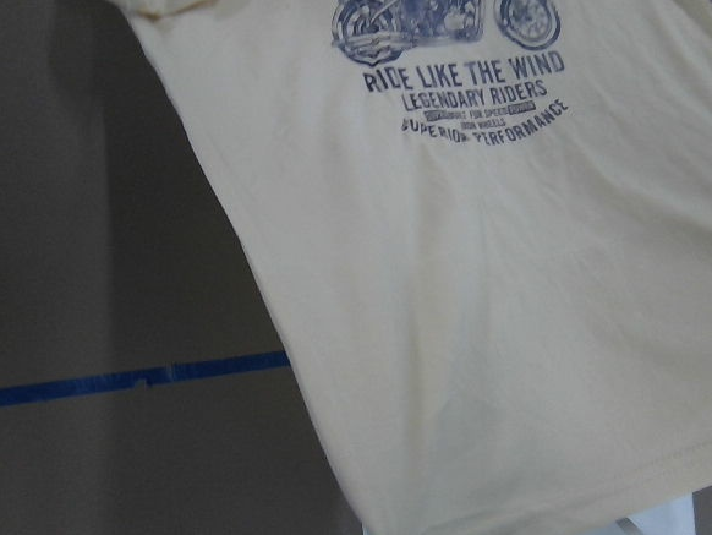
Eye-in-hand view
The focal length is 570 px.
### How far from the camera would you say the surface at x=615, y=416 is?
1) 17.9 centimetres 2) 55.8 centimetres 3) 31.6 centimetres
3)

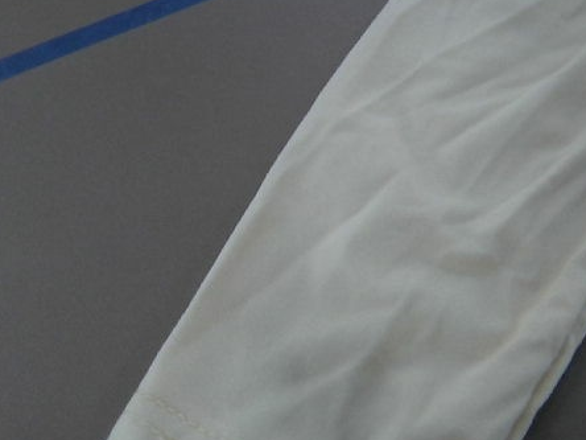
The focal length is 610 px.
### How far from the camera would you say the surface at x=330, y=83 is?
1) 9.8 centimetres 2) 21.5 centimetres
2)

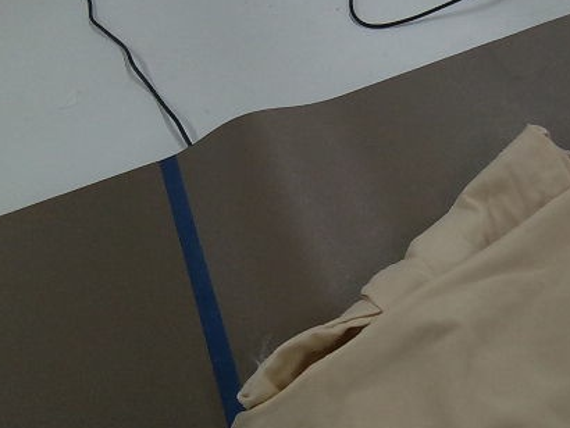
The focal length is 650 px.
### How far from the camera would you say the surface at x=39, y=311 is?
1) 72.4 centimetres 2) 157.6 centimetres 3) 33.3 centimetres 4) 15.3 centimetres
3)

